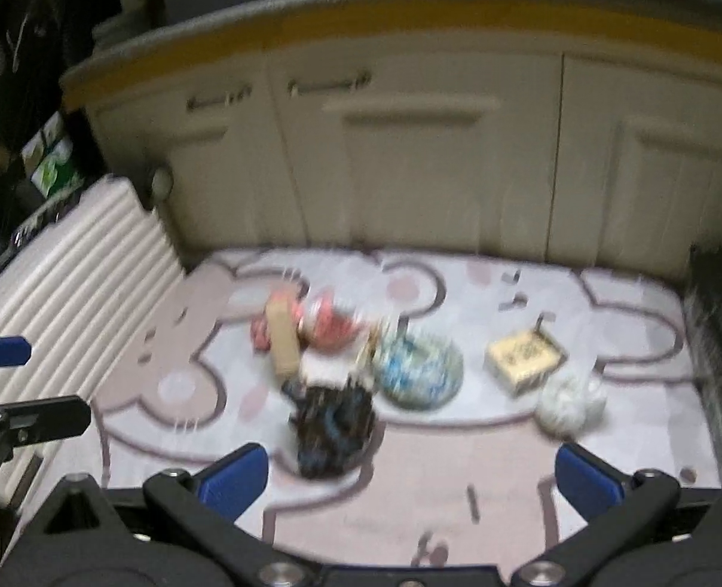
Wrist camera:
### Compute the depth of the point at column 153, row 91 in camera coordinates. Report lengths in cm.
58.0 centimetres.

### With the point at column 309, row 419 as zero, what's the depth of the point at column 494, row 310 in cm?
14.4 centimetres.

### How much distance separates the camera from the point at column 537, row 254 in cm?
57.2 centimetres.

### the point at column 422, row 538 or the point at column 606, row 426 nearer to camera
The point at column 422, row 538.

### How far is it from the point at column 153, row 91 over to the point at column 269, row 145 in cm?
21.7 centimetres.

### Tell me the distance from the viewpoint to the point at column 269, row 145. Report lengths in cm.
59.7 centimetres.

### Please compute the straight-line distance between the point at column 309, row 419 and the point at column 422, row 538. Report lengths in cm.
13.9 centimetres.

